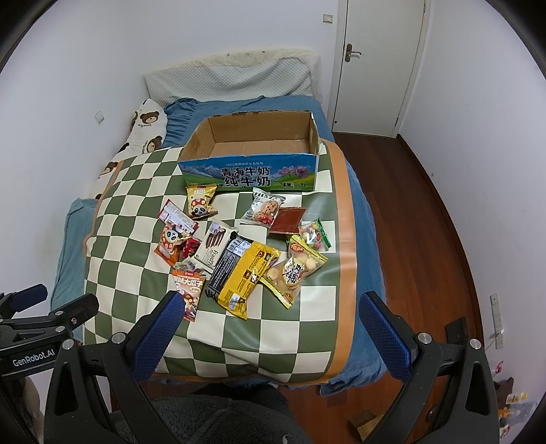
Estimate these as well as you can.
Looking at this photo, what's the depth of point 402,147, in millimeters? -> 1894 millimeters.
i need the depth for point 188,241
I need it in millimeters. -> 459 millimeters.
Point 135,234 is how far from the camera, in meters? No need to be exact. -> 0.50 meters.
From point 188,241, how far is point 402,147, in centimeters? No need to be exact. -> 238 centimeters.
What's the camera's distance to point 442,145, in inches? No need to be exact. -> 51 inches.
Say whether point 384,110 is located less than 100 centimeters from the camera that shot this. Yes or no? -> No.
